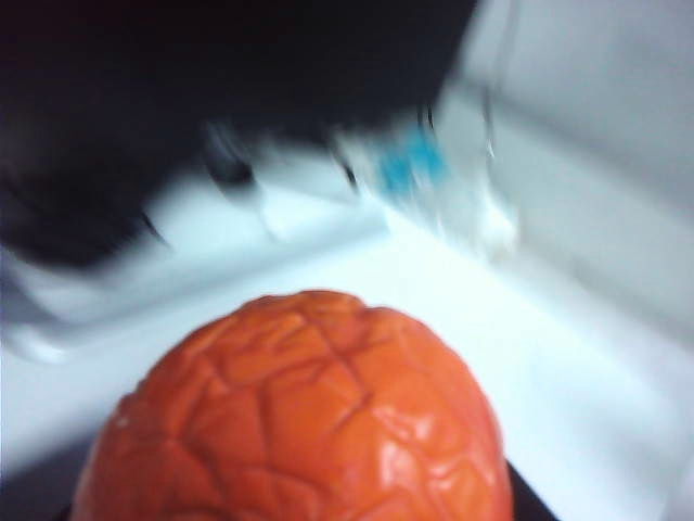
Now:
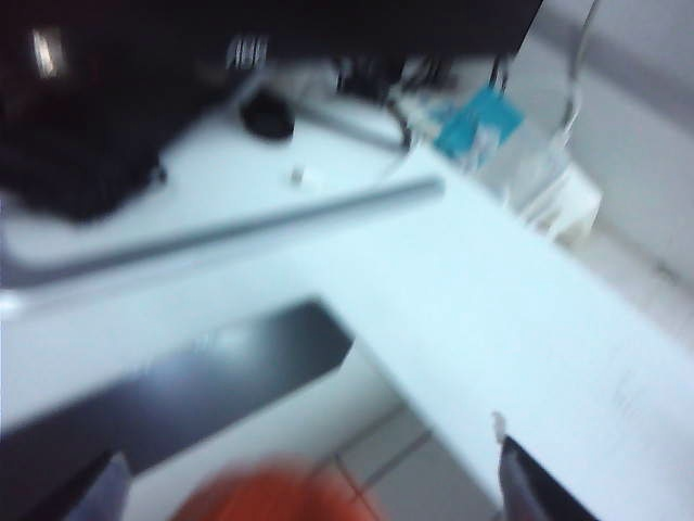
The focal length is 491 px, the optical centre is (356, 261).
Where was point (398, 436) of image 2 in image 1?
hidden
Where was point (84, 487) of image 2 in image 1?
on the gripper
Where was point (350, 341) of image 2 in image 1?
hidden
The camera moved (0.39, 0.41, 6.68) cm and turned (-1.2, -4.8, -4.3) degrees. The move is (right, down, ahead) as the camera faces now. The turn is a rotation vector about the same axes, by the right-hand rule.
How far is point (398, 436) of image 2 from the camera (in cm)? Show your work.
Match in image 1: hidden, so can't triangulate
Estimated depth ≈ 22.6 cm
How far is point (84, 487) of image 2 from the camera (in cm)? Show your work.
Match in image 1: it moves with the camera, so can't triangulate
Estimated depth ≈ 8.4 cm
